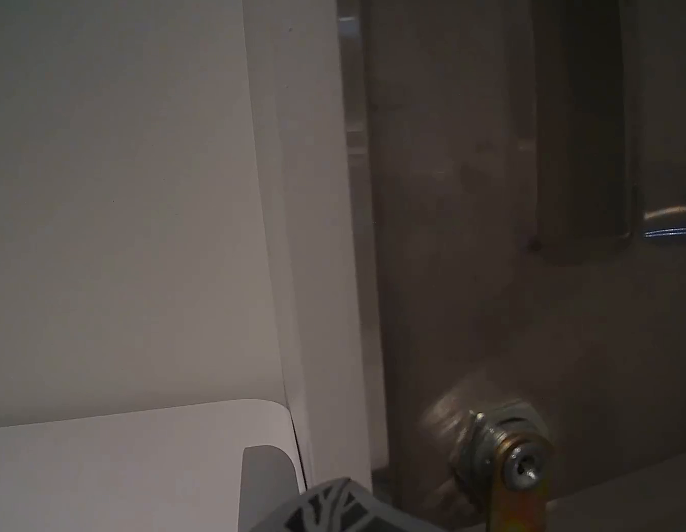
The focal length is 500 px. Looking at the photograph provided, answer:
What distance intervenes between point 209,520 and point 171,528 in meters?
0.019

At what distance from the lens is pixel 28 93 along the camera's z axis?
0.394 meters

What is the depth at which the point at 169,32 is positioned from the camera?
413mm

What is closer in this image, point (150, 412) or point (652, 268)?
point (652, 268)

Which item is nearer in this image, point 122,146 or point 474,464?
point 474,464

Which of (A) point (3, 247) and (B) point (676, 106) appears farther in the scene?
(A) point (3, 247)

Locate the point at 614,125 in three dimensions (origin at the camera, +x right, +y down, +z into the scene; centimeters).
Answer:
(6.5, -3.5, 11.6)

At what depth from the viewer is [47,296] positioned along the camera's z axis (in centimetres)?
40.3

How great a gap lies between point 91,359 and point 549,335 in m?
0.403

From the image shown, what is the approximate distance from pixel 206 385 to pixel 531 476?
14.41 inches

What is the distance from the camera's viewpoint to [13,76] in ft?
1.282

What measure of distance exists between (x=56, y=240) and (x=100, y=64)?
0.479ft

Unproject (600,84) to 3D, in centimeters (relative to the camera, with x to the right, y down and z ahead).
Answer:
(6.0, -4.4, 11.5)

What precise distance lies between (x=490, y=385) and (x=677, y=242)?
0.218 feet

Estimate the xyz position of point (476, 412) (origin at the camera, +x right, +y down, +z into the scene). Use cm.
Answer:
(3.1, 3.3, 11.0)

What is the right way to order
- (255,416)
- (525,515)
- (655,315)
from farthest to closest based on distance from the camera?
(255,416), (655,315), (525,515)

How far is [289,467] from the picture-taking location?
280mm

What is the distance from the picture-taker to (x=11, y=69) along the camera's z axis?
1.281 ft

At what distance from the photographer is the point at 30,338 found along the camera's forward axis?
40.2 centimetres

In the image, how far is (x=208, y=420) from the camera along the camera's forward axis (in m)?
0.376

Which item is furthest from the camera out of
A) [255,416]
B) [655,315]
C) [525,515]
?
[255,416]

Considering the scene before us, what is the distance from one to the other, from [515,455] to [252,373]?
354 mm

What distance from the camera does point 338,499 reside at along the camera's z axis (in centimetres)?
10.4
